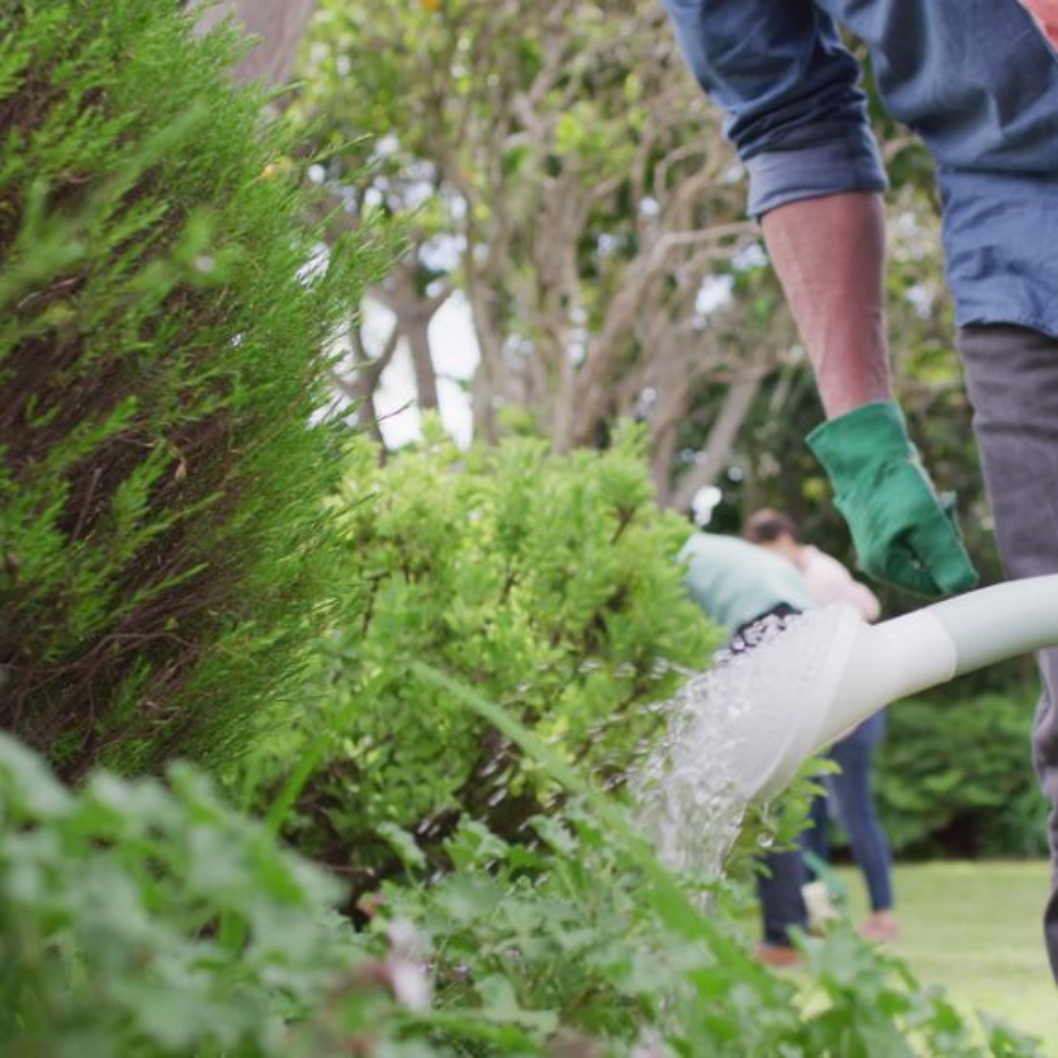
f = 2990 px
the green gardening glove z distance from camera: 9.2 feet
